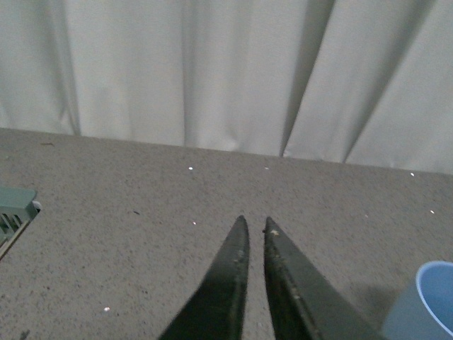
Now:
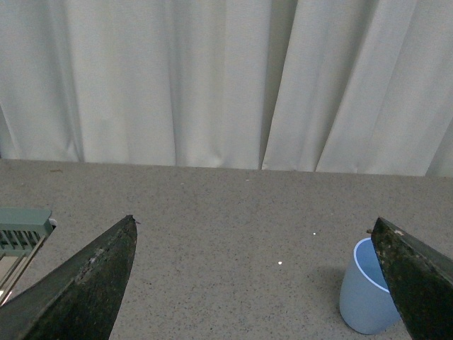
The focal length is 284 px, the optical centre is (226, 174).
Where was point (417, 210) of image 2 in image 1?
out of view
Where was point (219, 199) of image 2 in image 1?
[233, 189]
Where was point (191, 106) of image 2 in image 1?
[206, 77]
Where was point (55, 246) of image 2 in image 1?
[36, 235]
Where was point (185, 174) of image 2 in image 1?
[195, 157]
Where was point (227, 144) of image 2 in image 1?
[246, 125]
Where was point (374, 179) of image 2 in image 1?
[413, 177]
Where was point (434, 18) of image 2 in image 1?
out of view
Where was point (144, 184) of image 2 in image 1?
[147, 166]
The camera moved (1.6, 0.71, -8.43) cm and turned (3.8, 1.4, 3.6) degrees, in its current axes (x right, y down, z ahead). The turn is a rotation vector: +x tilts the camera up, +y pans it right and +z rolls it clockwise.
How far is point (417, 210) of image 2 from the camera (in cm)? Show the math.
Same point in image 1: out of view, so can't triangulate
Depth ~ 56.4 cm
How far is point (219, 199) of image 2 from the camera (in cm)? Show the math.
Same point in image 1: (233, 189)
Lens distortion: small
With the camera's turn undone = (233, 189) rotated by (-3.8, -1.4, -3.6) degrees = (228, 208)
Disparity in x = 228 - 219 = 9 px, too small to triangulate
Depth ~ 55.0 cm
